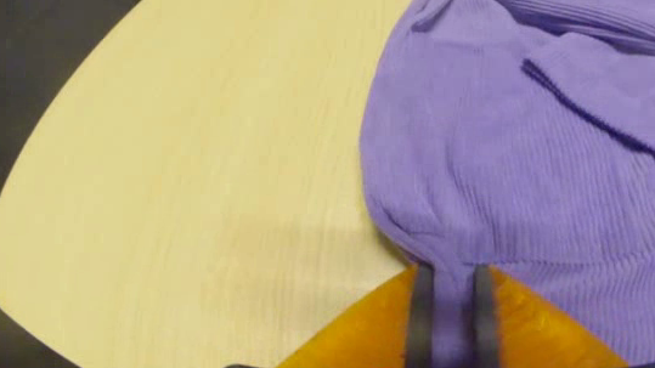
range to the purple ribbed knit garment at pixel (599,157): 158 millimeters
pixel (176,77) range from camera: 298 millimeters
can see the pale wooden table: yep
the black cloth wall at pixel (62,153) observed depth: not in this picture
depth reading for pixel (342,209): 197 millimeters
